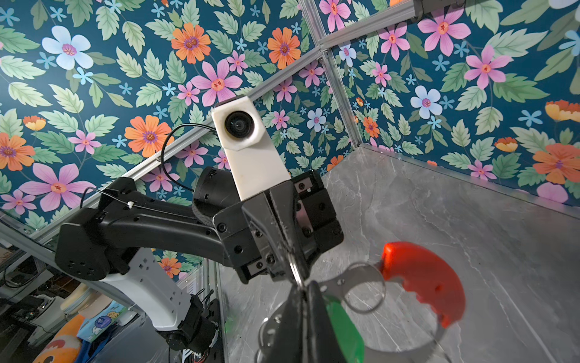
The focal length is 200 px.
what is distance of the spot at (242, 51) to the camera Roughly 65.5 cm
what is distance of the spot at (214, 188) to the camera Roughly 24.0 cm
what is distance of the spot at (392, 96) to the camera Roughly 61.0 cm
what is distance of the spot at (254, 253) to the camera Roughly 17.4 cm
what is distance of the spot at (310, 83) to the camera Roughly 77.4 cm
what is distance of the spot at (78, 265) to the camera Roughly 27.0 cm
